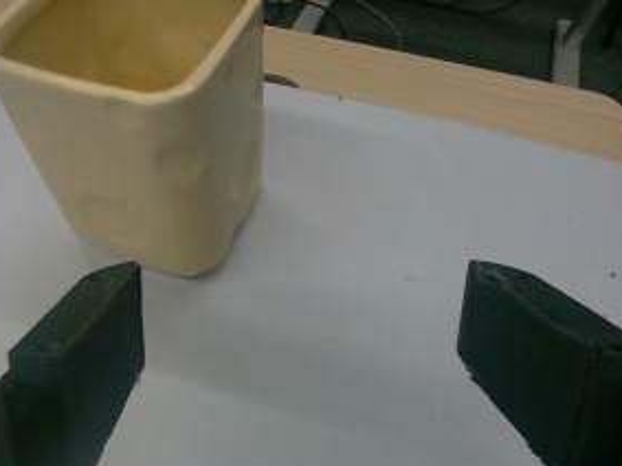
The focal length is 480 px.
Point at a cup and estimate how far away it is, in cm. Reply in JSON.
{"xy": [143, 119], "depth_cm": 14.4}
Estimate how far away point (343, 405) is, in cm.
20.2
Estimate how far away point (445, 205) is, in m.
0.259
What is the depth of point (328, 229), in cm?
25.0
